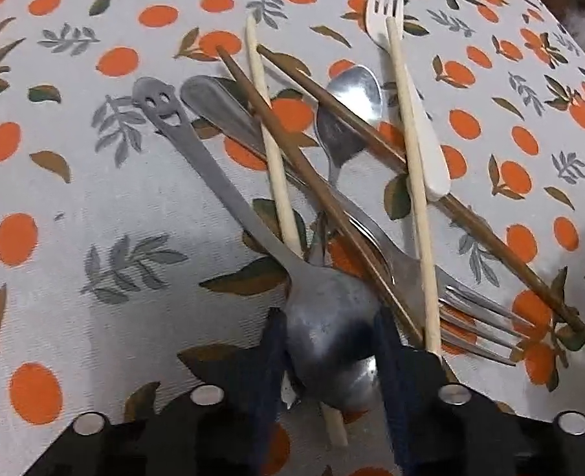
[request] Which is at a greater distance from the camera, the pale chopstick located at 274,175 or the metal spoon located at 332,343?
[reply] pale chopstick
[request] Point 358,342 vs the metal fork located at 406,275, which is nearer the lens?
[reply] point 358,342
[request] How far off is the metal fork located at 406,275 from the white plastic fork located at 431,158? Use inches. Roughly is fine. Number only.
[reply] 2
